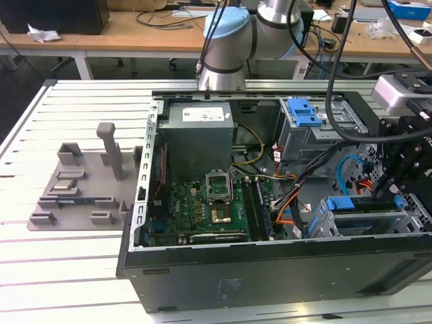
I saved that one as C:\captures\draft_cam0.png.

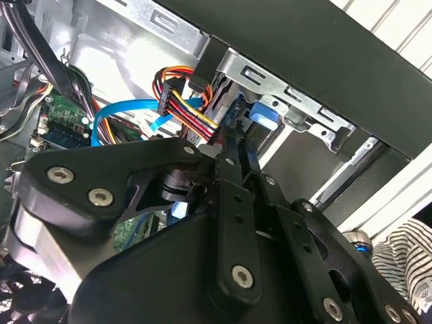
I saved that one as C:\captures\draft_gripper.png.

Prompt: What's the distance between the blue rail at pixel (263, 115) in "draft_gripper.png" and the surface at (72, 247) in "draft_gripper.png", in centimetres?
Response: 11.2

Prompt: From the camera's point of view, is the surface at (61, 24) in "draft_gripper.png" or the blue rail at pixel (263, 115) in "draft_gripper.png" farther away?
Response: surface at (61, 24) in "draft_gripper.png"

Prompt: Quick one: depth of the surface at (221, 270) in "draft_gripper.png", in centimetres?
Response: 6.2

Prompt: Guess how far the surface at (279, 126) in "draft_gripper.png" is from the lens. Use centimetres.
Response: 16.3

